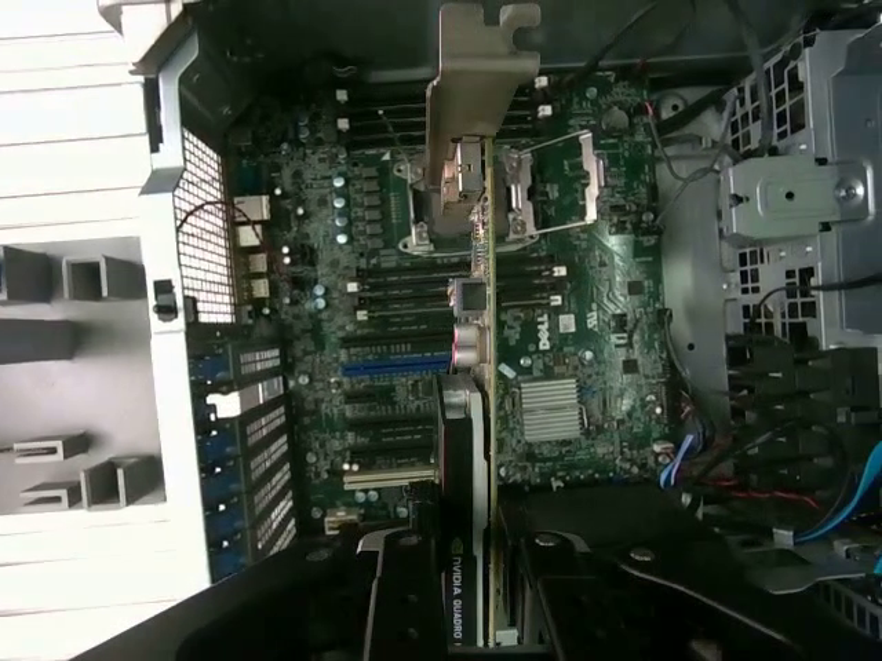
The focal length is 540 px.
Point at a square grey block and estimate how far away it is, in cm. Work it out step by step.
Position in the image: (90, 278)
Opposite edges: (102, 256), (104, 299)
Size in pixels = sqrt((104 - 102)^2 + (299 - 256)^2) = 43 px
Actual size ≈ 3.0 cm
Distance from the camera = focal length * actual size / size in pixels = 540 * 3.0 / 43 = 37.7 cm
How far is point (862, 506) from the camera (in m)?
0.33
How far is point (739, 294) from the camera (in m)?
0.41
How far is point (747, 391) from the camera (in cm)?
35.3
